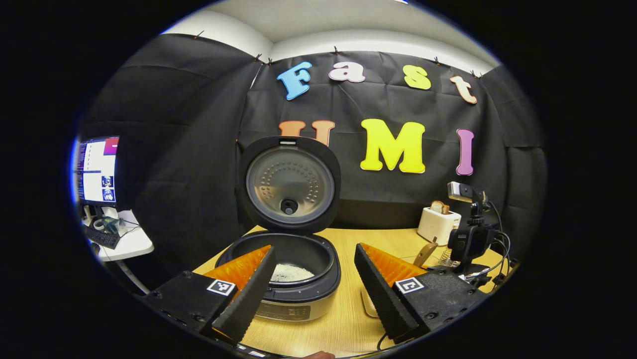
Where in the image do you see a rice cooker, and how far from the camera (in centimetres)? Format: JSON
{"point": [298, 294], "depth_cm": 15}
